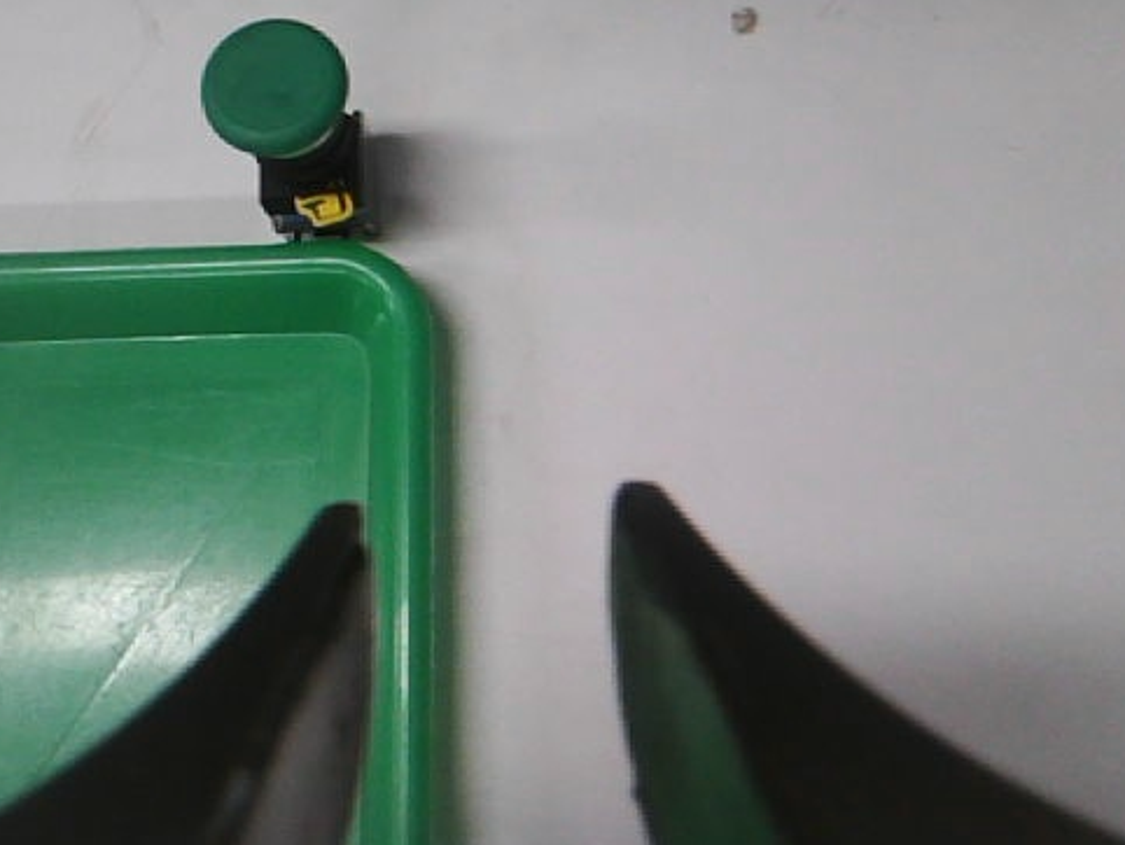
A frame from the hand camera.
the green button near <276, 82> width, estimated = 0.037 m.
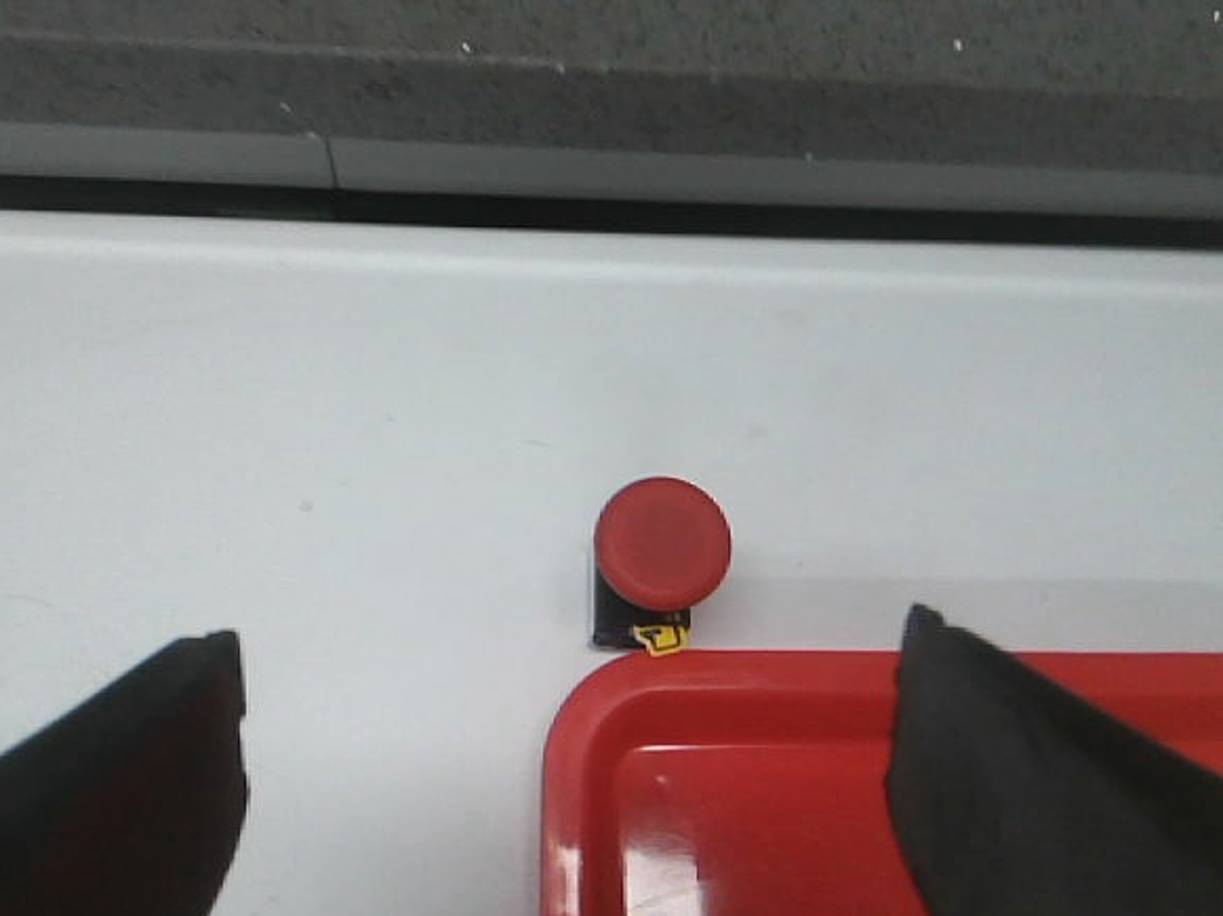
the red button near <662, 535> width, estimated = 0.037 m.
